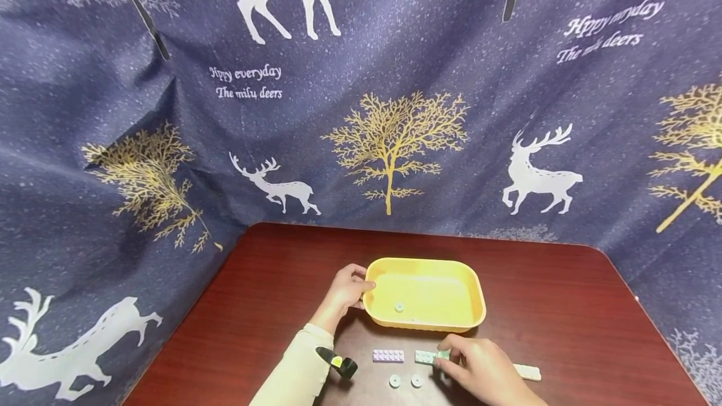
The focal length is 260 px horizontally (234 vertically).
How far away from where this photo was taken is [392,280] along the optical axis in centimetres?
60.5

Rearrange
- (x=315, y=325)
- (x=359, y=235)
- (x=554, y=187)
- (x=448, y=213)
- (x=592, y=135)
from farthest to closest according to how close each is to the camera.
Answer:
(x=359, y=235) > (x=448, y=213) > (x=554, y=187) > (x=592, y=135) > (x=315, y=325)

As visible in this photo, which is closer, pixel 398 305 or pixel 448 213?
pixel 398 305

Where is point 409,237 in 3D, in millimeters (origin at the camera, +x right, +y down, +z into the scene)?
(141, 114, 792)

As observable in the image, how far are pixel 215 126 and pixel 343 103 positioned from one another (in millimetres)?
294

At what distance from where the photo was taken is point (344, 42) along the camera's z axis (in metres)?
0.412

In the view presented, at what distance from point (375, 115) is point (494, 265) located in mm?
495

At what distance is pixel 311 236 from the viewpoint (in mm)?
814

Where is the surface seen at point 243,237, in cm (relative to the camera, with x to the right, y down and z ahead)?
(-36.1, 11.5, 80.4)

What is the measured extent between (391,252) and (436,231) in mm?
148

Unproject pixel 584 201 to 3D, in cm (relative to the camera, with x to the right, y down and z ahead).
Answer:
(50.6, -0.4, 60.4)

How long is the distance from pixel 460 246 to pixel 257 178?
0.570 metres

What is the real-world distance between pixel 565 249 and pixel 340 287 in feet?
1.969

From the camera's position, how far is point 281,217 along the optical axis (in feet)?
2.650

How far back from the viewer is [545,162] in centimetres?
55.5

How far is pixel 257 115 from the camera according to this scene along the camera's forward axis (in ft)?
1.703

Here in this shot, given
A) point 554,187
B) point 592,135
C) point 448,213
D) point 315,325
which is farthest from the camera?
point 448,213

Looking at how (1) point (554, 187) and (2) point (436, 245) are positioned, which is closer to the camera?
(1) point (554, 187)

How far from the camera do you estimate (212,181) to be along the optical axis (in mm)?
676

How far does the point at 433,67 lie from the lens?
0.435 m

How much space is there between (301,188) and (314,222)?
0.159 meters

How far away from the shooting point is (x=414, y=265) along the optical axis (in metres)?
0.605

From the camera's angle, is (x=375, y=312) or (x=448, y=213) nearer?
(x=375, y=312)
